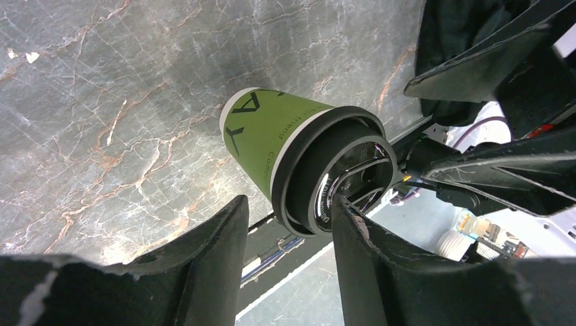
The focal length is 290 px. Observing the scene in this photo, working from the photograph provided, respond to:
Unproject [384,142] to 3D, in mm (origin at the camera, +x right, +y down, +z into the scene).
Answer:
(53, -12, 171)

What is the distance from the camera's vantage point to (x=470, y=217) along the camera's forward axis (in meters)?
0.800

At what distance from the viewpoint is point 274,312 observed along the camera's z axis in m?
0.421

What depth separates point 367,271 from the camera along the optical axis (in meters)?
0.078

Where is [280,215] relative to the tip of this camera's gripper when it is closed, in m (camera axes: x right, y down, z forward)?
(-0.005, 0.010, 0.015)

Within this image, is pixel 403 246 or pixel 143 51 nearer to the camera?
pixel 403 246

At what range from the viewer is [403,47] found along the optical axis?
1.133ft

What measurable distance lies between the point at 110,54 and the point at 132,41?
0.016 metres

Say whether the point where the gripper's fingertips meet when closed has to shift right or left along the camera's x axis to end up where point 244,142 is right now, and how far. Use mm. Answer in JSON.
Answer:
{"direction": "left", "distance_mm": 31}

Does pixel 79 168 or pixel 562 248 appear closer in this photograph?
pixel 79 168

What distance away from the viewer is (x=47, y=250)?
0.202 m

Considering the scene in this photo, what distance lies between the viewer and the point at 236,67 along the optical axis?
229 mm

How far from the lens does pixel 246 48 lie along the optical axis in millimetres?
228

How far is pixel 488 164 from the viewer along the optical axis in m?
0.163

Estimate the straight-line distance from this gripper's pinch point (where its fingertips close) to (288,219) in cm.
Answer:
2.3

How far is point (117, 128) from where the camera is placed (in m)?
0.196

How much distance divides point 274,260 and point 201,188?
157 millimetres

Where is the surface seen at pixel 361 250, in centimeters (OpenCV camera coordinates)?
(2.0, 2.5, 8.4)

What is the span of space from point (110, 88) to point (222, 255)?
0.497ft

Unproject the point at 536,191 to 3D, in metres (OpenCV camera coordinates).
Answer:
(0.151, 0.017, 0.180)

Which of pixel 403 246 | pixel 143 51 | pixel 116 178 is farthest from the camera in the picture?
pixel 116 178

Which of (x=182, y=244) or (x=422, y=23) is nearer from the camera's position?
(x=182, y=244)

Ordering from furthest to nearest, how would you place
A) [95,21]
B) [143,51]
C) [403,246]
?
[143,51], [95,21], [403,246]

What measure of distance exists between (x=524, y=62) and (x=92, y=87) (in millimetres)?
278

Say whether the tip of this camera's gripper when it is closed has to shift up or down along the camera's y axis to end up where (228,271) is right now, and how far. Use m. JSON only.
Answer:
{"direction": "down", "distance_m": 0.018}

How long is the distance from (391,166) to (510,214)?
0.894 feet

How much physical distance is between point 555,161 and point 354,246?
14.0 cm
